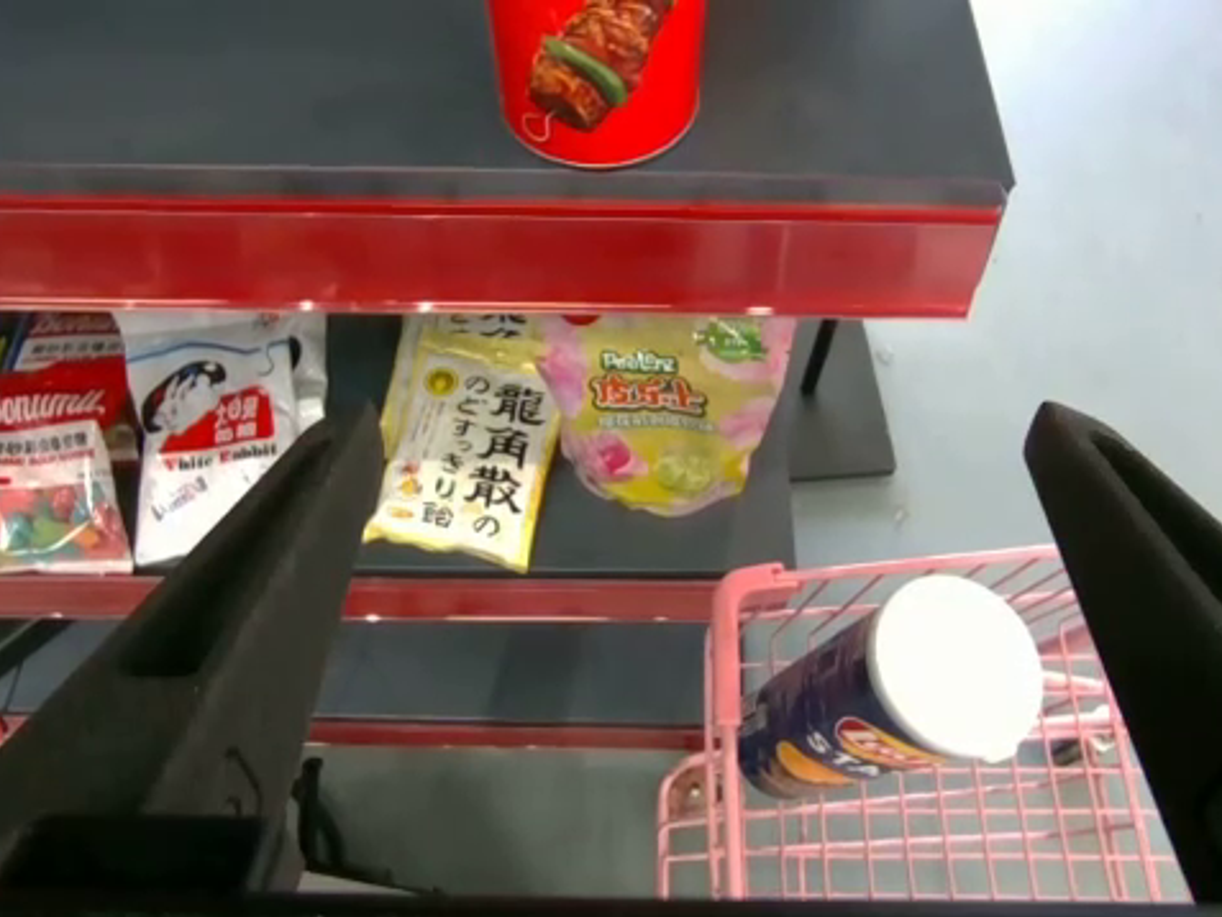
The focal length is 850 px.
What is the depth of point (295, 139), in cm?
27.0
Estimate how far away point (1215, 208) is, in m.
1.465
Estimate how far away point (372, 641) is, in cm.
102.9
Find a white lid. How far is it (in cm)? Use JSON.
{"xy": [954, 654], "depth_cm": 31.4}
